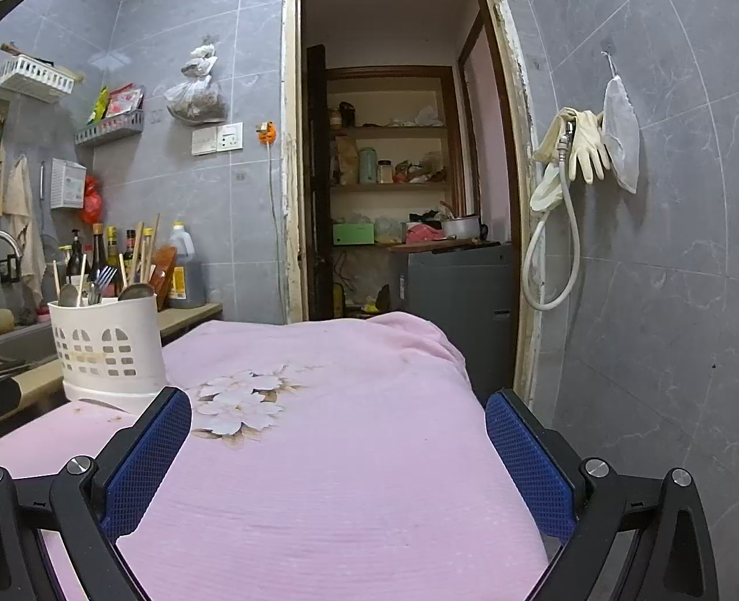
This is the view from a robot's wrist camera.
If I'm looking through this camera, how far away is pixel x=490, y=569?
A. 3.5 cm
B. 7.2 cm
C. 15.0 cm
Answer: C. 15.0 cm
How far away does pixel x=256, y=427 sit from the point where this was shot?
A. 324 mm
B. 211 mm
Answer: A. 324 mm
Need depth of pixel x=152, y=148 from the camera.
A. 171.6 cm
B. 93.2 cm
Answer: B. 93.2 cm
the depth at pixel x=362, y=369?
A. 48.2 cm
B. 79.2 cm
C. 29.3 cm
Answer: A. 48.2 cm
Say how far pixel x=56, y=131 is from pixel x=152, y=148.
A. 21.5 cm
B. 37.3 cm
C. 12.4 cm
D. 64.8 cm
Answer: B. 37.3 cm
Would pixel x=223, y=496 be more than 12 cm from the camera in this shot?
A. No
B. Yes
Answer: B. Yes
